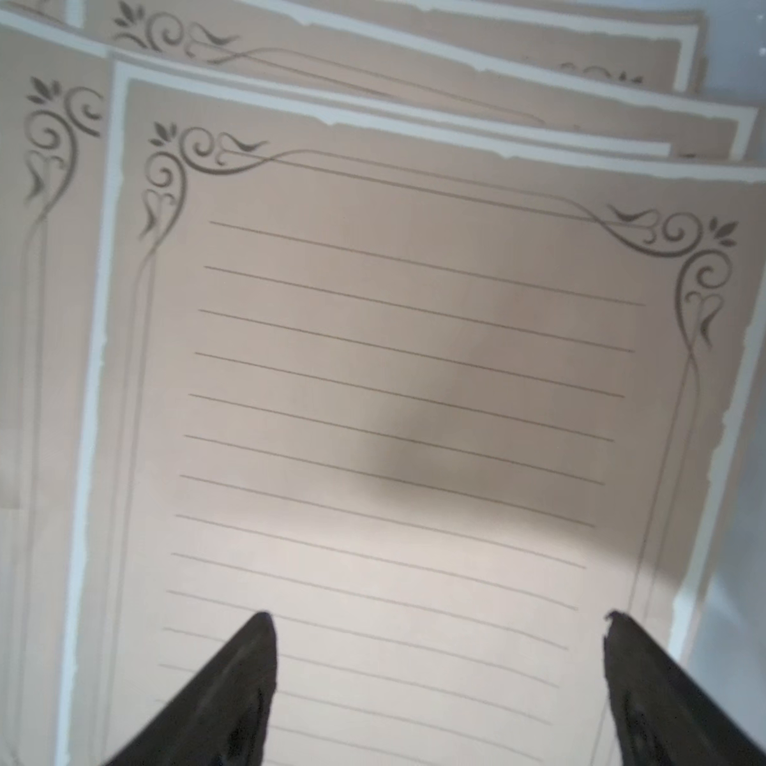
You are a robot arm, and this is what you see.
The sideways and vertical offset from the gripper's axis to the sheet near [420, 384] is 0.6 cm to the left and 3.1 cm up.
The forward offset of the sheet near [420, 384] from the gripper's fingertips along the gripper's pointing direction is 5.1 cm.
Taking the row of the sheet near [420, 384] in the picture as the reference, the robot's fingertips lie below it.
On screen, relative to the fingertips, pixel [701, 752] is lower.
